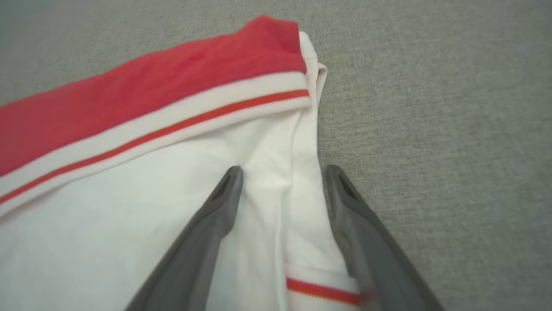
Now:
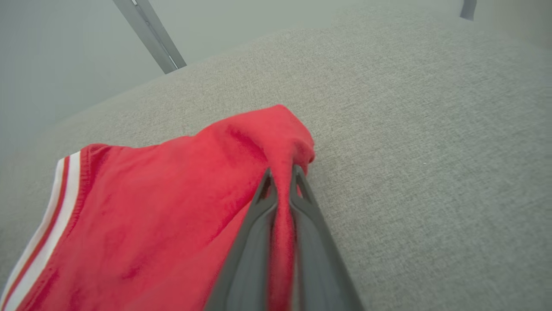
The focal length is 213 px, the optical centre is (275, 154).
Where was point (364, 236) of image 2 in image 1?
[508, 250]
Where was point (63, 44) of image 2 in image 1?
out of view
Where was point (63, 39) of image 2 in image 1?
out of view
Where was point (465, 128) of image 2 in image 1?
out of view
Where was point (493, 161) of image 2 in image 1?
out of view
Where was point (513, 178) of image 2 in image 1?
out of view
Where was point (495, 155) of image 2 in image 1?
out of view
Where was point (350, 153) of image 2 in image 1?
[504, 115]
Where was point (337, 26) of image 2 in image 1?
out of view
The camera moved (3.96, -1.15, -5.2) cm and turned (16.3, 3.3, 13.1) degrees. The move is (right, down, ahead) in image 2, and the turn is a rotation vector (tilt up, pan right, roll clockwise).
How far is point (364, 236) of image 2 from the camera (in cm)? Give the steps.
Match in image 1: (508, 250)
Lens distortion: too large to triangulate
Depth ≈ 12.1 cm
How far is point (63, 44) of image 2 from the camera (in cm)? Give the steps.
Match in image 1: out of view, so can't triangulate
Depth ≈ 50.3 cm
